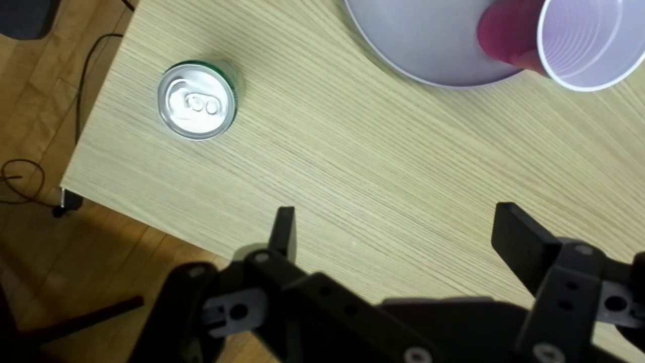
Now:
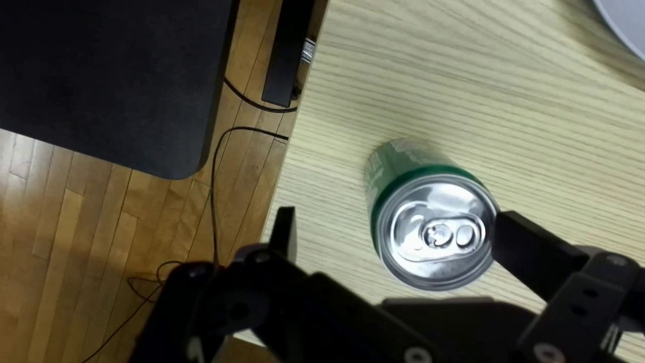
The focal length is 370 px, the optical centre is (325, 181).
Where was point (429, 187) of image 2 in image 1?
[192, 71]
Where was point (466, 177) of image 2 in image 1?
[213, 71]
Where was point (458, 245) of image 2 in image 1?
[208, 112]
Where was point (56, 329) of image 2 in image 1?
out of view
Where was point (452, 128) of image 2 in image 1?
[250, 55]
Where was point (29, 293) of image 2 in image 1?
out of view
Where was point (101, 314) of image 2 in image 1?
out of view
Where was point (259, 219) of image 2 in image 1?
hidden
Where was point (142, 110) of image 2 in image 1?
out of view
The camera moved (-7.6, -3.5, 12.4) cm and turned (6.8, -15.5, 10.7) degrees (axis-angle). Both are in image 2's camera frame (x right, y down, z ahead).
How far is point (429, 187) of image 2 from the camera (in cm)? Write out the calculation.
In image 1: (192, 71)
Lens distortion: small
Corrected for the turn = (192, 71) rotated by (-6.8, 15.5, -10.7) degrees = (286, 138)
Disparity in x = 286 - 429 = -143 px
Pixels from centre = 286 - 325 = -39 px
Depth = (focal length · move right - pixels from centre · move ahead) / disparity = (370 · (-7.6) - (-39) · 12.4) / (-143) = (-2812 - (-483.6)) / (-143) = -2328.4 / (-143) = 16.3 cm
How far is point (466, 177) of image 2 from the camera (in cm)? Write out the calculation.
In image 1: (213, 71)
Lens distortion: small
Corrected for the turn = (213, 71) rotated by (-6.8, 15.5, -10.7) degrees = (304, 133)
Disparity in x = 304 - 466 = -162 px
Pixels from centre = 304 - 325 = -21 px
Depth = (focal length · move right - pixels from centre · move ahead) / disparity = (370 · (-7.6) - (-21) · 12.4) / (-162) = (-2812 - (-260.4)) / (-162) = -2551.6 / (-162) = 15.8 cm
